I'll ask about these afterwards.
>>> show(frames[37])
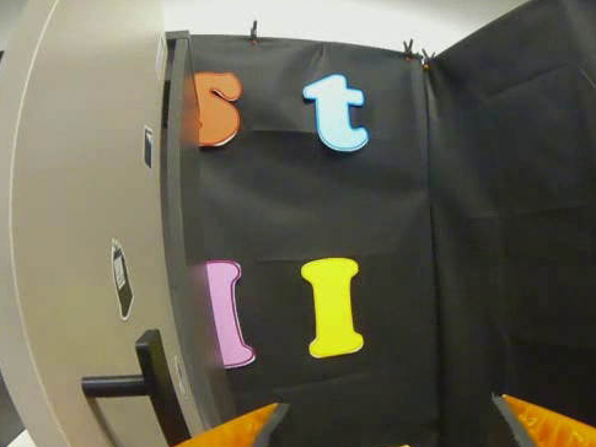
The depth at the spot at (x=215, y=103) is 92.6 cm.
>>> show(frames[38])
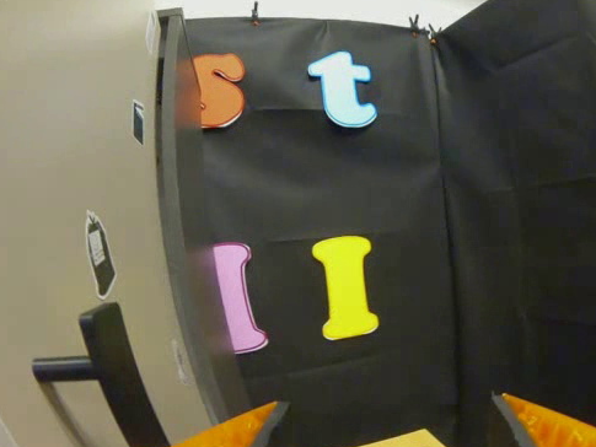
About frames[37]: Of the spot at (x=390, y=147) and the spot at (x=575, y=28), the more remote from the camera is the spot at (x=390, y=147).
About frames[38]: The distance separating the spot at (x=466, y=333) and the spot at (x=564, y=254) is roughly 43.6 cm.
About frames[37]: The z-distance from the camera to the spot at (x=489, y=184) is 83.5 cm.
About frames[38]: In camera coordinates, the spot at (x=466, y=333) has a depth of 95.8 cm.
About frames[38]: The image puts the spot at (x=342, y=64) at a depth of 101.0 cm.
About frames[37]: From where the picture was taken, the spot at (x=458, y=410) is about 93.3 cm away.
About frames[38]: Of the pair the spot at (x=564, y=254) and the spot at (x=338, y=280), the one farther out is the spot at (x=338, y=280).
